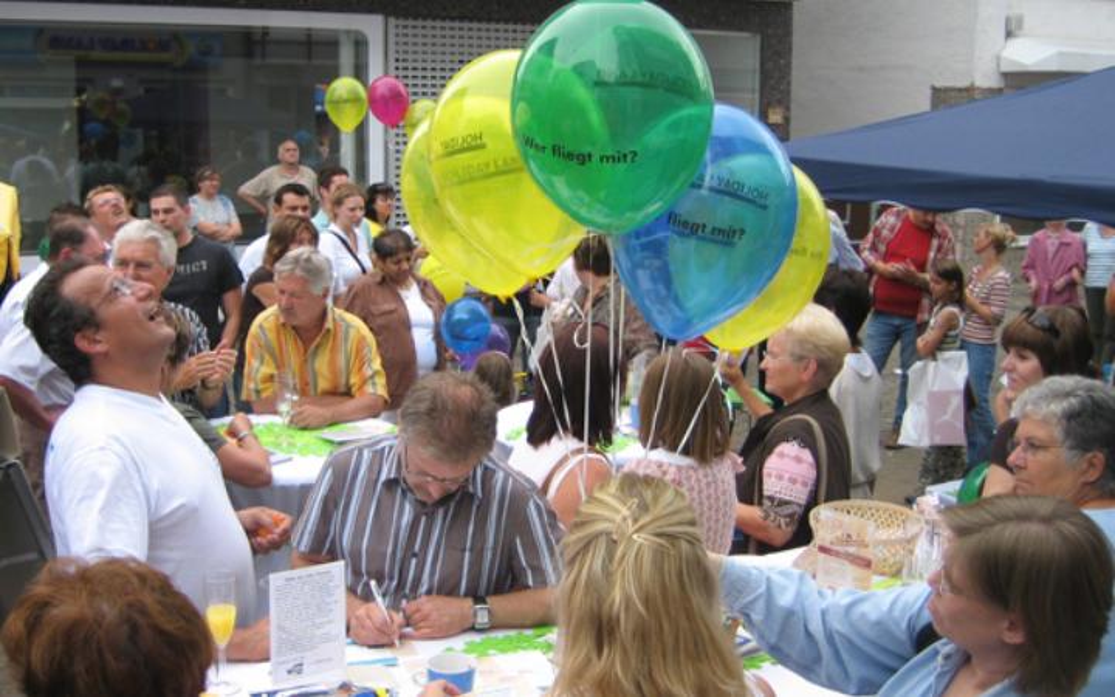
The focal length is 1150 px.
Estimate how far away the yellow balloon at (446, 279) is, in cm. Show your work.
Edge pixels: (424, 258), (460, 297)
True size ≈ 34.7 cm
Size in the image = √((460 - 424)² + (297 - 258)²) = 53 px
Distance from the camera = focal length × true size / size in the image = 1150 × 34.7 / 53 = 752.9 cm
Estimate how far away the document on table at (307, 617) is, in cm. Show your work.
Edge pixels: (308, 566), (310, 686)
True size ≈ 27.5 cm
Size in the image = √((310 - 308)² + (686 - 566)²) = 120 px
Distance from the camera = focal length × true size / size in the image = 1150 × 27.5 / 120 = 263.5 cm
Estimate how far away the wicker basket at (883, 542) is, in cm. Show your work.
Edge pixels: (809, 523), (922, 523)
True size ≈ 33.9 cm
Size in the image = 922 - 809 = 113 px
Distance from the camera = focal length × true size / size in the image = 1150 × 33.9 / 113 = 345.0 cm
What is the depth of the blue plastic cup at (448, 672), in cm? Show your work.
Edge pixels: (426, 672), (475, 672)
True size ≈ 11.1 cm
Size in the image = 475 - 426 = 49 px
Distance from the camera = focal length × true size / size in the image = 1150 × 11.1 / 49 = 260.5 cm
